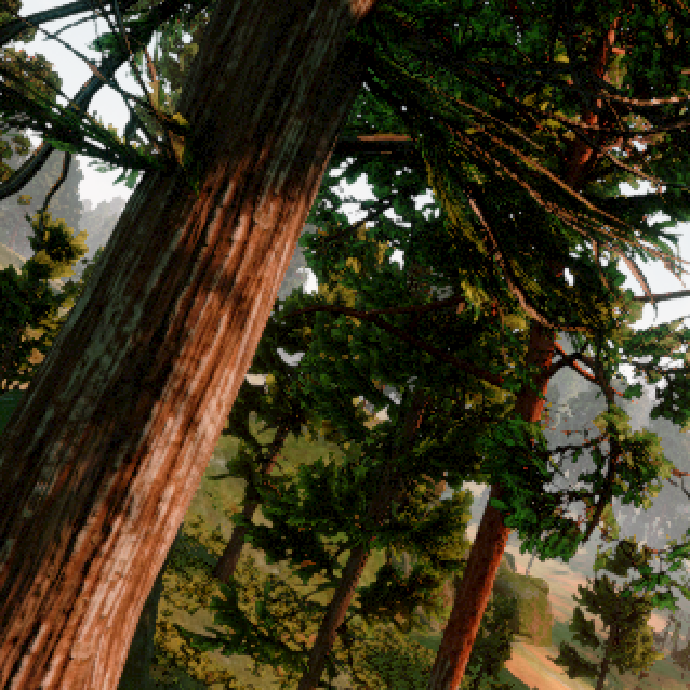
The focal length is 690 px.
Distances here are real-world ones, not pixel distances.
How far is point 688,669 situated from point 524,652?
2595 centimetres

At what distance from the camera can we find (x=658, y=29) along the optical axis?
866 cm

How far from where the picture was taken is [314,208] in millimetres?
14201

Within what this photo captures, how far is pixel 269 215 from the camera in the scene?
5.68 metres

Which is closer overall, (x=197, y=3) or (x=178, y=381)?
(x=178, y=381)

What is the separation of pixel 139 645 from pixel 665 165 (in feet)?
56.8

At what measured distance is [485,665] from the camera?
30.2 metres

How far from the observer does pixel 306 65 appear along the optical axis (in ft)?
18.6

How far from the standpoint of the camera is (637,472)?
333 inches

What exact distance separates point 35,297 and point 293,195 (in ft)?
65.2

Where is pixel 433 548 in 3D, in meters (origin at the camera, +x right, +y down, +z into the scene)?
(2.34, 5.21, 17.17)

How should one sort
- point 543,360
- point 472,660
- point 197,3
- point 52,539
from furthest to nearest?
point 472,660
point 543,360
point 197,3
point 52,539

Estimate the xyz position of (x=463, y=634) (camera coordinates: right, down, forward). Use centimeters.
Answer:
(221, 530, 1208)

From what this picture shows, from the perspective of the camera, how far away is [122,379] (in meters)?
5.28

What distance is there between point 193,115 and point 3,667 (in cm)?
408

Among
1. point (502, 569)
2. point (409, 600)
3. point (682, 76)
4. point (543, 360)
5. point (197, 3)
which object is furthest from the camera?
point (502, 569)

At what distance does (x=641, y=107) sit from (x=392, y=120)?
8.26 meters

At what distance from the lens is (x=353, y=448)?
46844mm

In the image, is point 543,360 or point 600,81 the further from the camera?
point 543,360

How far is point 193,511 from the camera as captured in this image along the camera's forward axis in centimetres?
3718

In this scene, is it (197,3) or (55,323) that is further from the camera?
(55,323)

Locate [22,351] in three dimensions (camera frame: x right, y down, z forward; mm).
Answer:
(-9751, 351, 24233)

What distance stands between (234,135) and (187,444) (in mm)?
2343
